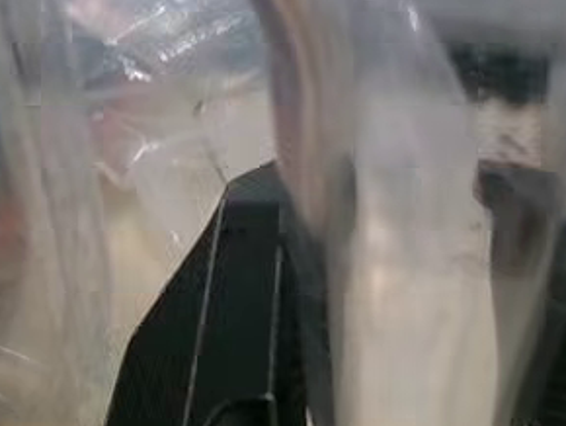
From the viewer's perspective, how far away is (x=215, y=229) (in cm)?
7.6

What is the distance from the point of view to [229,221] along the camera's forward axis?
0.076m

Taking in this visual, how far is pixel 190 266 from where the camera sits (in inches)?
2.85

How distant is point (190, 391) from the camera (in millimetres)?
63

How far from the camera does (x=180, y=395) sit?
0.063 meters

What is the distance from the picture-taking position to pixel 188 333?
66 mm

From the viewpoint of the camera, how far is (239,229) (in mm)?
74
